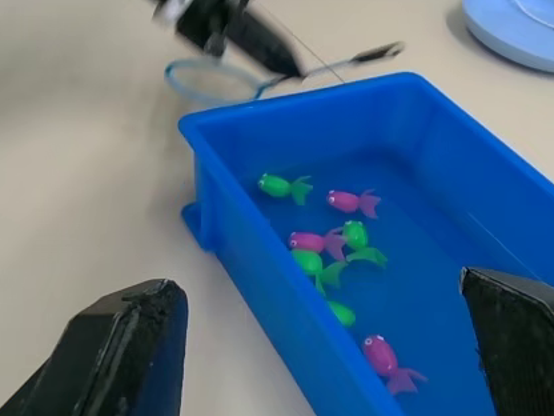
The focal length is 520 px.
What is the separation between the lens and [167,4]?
0.309m

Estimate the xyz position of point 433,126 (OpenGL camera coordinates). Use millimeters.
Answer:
(112, 58, -373)

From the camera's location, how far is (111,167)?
386 mm

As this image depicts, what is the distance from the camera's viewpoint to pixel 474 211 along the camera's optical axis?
1.175 feet

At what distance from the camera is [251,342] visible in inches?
11.64

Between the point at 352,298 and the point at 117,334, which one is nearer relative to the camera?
the point at 117,334

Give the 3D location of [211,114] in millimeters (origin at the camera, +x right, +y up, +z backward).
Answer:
(-39, 55, -314)

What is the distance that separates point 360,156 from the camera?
15.81 inches

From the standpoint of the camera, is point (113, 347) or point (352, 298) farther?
point (352, 298)

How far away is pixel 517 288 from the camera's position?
7.6 centimetres

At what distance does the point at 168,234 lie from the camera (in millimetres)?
346

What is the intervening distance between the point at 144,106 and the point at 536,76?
0.441 meters

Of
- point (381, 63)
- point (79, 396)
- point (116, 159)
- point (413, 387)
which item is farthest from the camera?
point (381, 63)

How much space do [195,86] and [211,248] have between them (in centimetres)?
18.6

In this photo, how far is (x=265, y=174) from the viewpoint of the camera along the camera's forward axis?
36.6 centimetres

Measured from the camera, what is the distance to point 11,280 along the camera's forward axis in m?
0.314

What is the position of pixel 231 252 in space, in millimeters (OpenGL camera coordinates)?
(-27, -26, -308)

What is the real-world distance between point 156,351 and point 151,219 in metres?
0.290

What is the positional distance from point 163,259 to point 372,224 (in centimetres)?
14.1

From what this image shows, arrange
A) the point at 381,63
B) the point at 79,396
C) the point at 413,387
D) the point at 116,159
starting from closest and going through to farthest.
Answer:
the point at 79,396 < the point at 413,387 < the point at 116,159 < the point at 381,63

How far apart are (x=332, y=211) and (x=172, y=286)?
0.279m

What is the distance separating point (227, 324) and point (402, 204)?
0.156 meters

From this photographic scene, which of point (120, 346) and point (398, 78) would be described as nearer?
point (120, 346)
